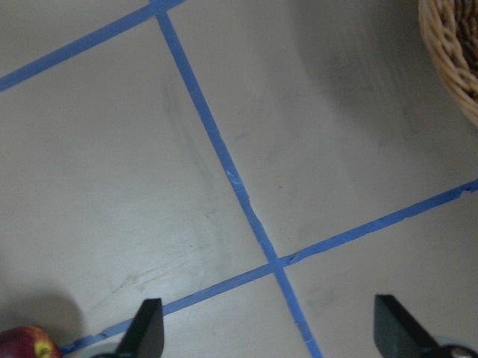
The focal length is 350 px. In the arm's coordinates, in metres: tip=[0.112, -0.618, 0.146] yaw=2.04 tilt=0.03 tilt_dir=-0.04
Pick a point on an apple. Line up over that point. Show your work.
Apple: at (20, 342)
Spot straight below the gripper: (257, 221)
Gap right in the image ~ -0.206 m
Gap up in the image ~ -0.097 m
Image right, in the arm's axes = (cos(yaw), sin(yaw)) = (cos(2.04), sin(2.04)) = (-0.452, 0.892)
Image up, in the arm's axes = (-sin(yaw), cos(yaw)) = (-0.892, -0.452)
Move = gap right * image right + gap up * image up = -0.206 * (-0.452, 0.892) + (-0.097) * (-0.892, -0.452) = (0.180, -0.140) m
New position = tip + move = (0.112, -0.618) + (0.180, -0.140) = (0.292, -0.758) m
Distance to move = sqrt(0.180**2 + (-0.140)**2) = 0.228 m
Lined up already (within 0.02 m)? 0.228 >= 0.02, so no
